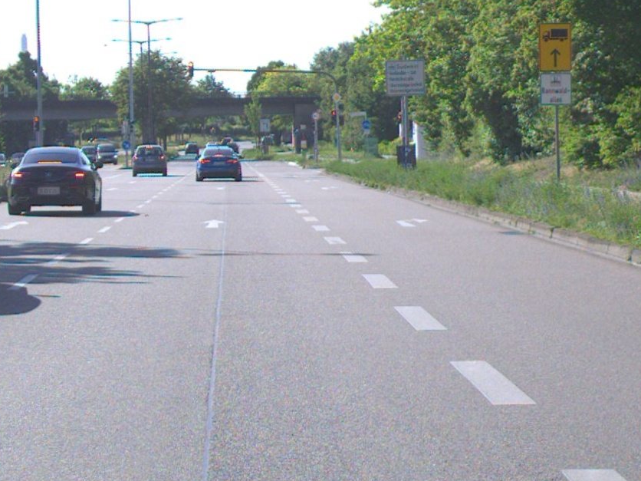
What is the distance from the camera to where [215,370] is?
17830 mm

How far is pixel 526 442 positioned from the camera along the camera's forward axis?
13495 millimetres

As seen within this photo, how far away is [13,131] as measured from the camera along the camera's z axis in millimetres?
74644

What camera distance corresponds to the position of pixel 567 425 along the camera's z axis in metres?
14.3

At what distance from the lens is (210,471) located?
40.7ft

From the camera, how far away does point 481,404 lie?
50.5ft

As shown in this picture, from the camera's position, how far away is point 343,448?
1334cm

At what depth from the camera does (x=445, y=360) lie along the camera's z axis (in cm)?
1843

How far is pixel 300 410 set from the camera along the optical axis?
596 inches
